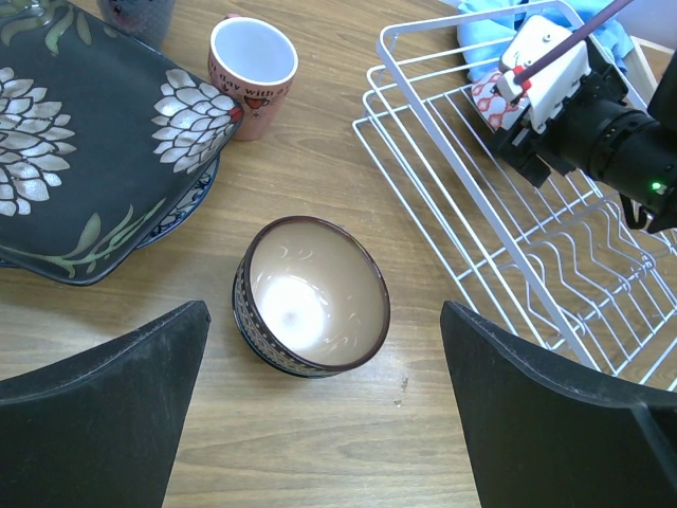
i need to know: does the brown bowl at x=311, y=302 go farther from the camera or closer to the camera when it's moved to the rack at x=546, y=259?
Farther
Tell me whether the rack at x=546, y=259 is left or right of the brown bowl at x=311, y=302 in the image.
Right
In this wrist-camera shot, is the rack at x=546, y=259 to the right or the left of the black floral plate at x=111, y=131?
Right
